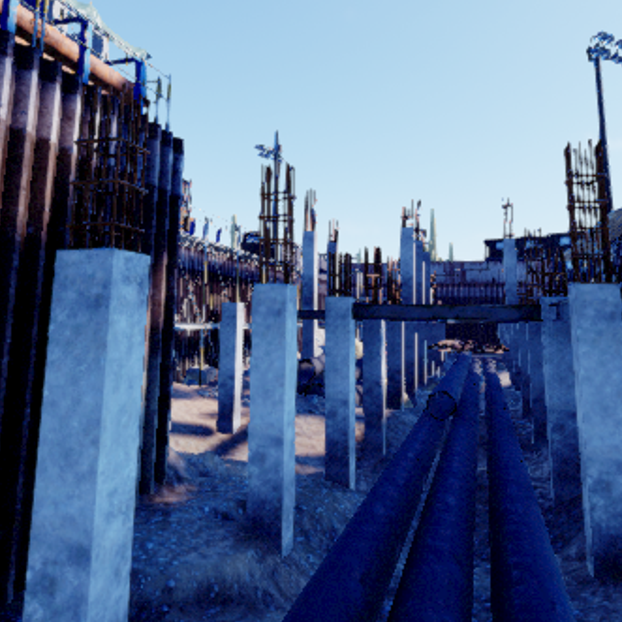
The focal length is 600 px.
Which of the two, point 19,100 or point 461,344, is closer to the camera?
point 19,100

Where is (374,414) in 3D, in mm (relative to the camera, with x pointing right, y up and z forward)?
(1982, -3054, 19755)

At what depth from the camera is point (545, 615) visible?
519cm

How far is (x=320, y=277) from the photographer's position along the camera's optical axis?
57.8 m

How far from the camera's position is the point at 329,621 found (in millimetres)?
5078

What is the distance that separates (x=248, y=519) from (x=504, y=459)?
14.2 feet

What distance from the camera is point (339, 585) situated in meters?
5.65

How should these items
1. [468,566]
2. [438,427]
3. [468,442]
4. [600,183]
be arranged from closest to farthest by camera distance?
[468,566]
[600,183]
[468,442]
[438,427]

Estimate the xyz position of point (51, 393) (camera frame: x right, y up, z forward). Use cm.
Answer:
(-226, -67, 540)

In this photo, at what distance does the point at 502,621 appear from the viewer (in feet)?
17.6

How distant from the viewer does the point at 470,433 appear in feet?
44.2

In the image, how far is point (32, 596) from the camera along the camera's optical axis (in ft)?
17.7

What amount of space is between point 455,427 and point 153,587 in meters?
7.60

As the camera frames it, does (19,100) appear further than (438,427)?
No

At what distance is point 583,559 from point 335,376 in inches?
249

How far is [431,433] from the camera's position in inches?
529

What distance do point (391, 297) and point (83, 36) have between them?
16.9 m

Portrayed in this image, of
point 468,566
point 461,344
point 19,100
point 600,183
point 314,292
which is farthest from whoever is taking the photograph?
point 461,344

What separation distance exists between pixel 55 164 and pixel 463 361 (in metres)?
21.0

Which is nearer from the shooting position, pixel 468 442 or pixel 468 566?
pixel 468 566

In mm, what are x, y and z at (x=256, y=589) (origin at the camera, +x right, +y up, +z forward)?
(-760, -3695, 9030)

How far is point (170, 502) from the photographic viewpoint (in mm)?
11701

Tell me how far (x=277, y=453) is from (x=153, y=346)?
3372 mm
